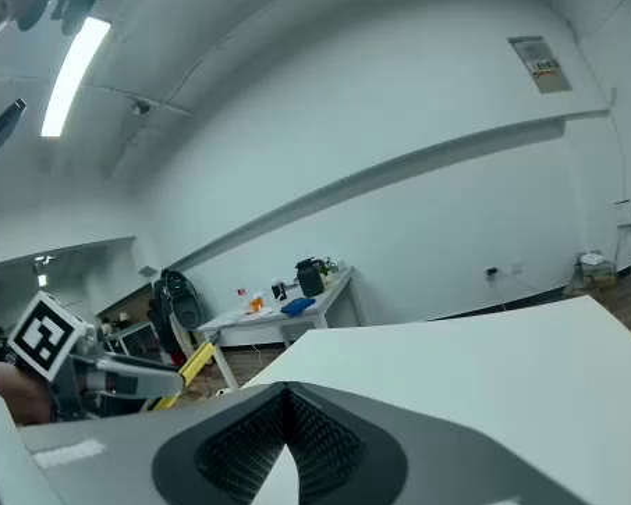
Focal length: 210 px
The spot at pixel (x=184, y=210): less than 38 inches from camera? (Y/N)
N
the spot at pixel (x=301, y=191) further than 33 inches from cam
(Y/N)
Y
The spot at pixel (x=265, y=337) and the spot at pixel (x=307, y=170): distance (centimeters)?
182.5
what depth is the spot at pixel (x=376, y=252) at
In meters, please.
1.755
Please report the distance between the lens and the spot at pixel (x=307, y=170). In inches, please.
70.0
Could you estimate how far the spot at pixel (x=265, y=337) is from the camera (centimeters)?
225.5
